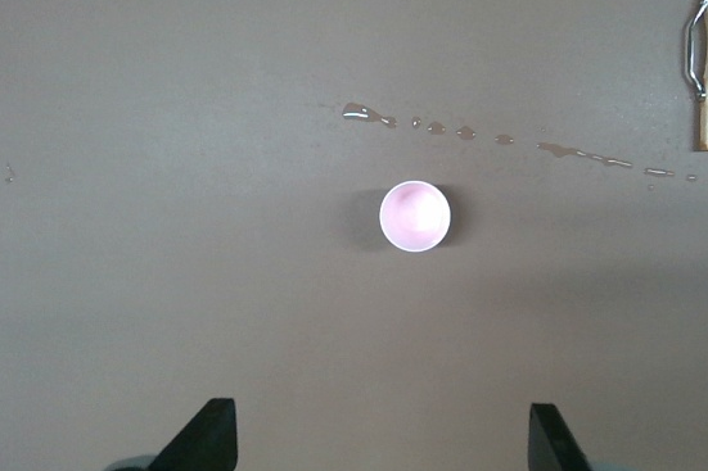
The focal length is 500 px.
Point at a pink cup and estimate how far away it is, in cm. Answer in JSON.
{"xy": [414, 213], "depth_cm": 61.2}
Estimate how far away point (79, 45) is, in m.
0.596
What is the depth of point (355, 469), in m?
0.675
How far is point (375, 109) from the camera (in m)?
0.604
